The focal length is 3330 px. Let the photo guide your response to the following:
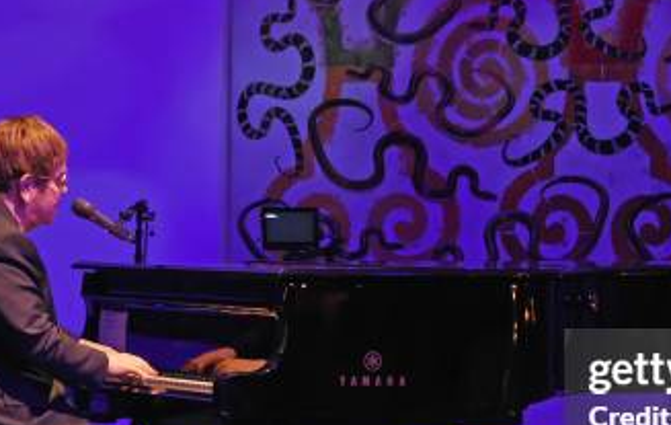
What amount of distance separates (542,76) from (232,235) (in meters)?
1.21

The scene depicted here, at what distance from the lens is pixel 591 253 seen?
11.2 meters

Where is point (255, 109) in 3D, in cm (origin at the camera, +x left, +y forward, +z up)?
(27, 1137, 35)

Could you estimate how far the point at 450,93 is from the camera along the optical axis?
1123 cm

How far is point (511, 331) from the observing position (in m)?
7.98

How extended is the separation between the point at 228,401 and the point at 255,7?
3.80 m

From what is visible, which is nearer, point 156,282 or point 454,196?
point 156,282

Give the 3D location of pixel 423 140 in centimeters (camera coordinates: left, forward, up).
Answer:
(-30, 1125, 24)

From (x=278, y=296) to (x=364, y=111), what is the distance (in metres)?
3.40

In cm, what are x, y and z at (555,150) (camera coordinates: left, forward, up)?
(-74, 1114, 21)

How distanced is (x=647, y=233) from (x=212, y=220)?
1503 millimetres

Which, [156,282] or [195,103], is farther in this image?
[195,103]

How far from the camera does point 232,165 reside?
37.5ft

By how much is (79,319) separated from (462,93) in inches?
61.5

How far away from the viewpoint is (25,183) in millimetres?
7695

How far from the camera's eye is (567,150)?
11.1 m

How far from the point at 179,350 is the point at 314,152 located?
2.95m

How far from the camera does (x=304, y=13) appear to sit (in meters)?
11.3

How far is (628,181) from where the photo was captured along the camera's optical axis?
11.1m

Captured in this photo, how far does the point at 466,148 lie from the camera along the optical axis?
11222 millimetres
